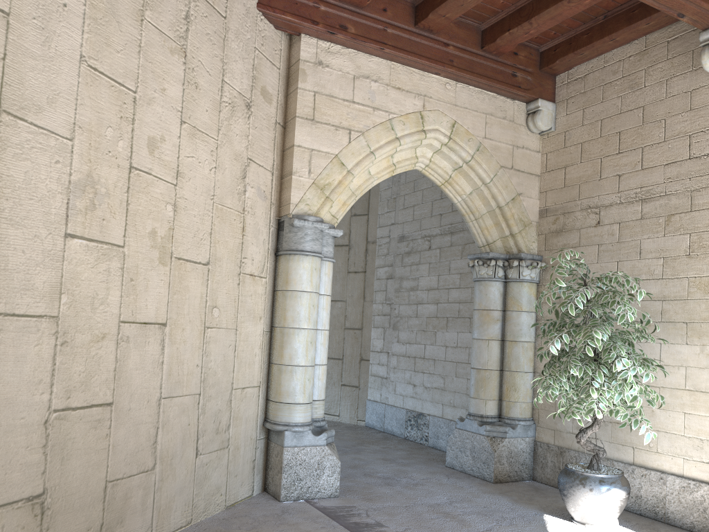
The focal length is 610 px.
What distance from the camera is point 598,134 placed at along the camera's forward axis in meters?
4.43

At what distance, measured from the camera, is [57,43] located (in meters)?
2.27

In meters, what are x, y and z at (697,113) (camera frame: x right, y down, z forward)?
(2.11, -1.11, 3.78)

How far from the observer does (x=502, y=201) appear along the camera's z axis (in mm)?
4704

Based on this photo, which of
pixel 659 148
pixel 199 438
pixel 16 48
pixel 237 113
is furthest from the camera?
pixel 659 148

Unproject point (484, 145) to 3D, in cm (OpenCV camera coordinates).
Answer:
(98, -112, 464)

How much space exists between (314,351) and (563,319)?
1.54m

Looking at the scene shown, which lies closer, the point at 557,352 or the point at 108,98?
the point at 108,98

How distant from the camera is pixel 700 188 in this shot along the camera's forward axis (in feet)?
12.2

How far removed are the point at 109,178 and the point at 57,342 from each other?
0.71m

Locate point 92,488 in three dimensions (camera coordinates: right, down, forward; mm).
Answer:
(-1076, 793, 2517)

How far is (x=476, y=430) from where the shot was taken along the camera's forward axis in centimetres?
472

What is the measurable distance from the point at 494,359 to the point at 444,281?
1319mm

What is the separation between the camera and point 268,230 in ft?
12.8

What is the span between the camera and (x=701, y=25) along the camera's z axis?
3.55m

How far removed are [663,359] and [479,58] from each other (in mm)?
2443

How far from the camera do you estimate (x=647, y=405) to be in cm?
392

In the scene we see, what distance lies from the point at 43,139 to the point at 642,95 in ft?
12.1

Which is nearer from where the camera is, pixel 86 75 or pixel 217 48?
pixel 86 75

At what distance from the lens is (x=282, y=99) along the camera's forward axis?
13.1ft

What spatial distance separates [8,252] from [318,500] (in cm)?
241

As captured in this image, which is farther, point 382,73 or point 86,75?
point 382,73

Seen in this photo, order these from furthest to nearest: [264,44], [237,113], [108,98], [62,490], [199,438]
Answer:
[264,44], [237,113], [199,438], [108,98], [62,490]
